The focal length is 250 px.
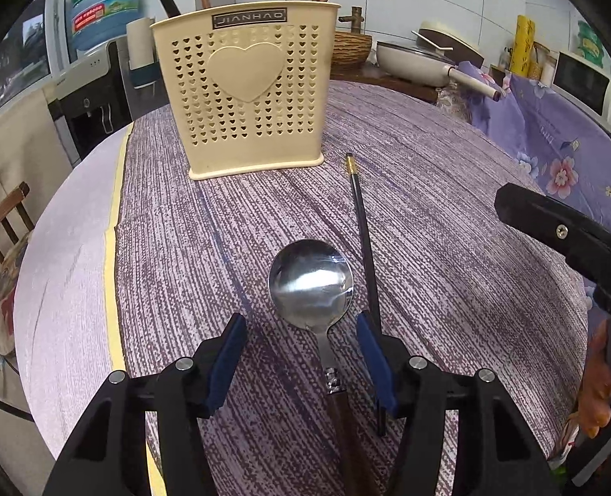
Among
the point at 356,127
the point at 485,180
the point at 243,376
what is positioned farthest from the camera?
the point at 356,127

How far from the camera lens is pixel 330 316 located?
11.7cm

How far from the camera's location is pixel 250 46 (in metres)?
0.128

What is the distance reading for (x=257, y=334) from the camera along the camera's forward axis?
0.400 feet

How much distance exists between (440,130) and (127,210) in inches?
17.55

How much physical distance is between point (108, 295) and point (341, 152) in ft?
0.824

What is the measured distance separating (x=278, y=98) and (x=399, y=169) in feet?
0.451

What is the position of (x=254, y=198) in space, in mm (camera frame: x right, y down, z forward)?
(-41, -40, 192)

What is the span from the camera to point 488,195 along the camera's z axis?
216 millimetres

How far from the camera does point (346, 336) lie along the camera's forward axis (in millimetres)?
122

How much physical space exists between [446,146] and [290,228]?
27.5 centimetres

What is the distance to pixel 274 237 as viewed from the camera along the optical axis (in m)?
0.165

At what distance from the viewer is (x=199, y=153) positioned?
0.192 m

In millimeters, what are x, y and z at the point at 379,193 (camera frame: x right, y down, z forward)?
(64, -47, 201)

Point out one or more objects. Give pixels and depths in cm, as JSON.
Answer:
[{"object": "black chopstick", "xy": [364, 241], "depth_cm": 16.3}, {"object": "steel spoon", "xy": [310, 283], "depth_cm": 11.8}, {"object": "cream utensil holder", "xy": [246, 93], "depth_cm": 15.8}]

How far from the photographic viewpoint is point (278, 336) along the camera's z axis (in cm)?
12.2

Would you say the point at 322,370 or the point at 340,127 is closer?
the point at 322,370

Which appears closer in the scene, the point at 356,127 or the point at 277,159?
the point at 277,159
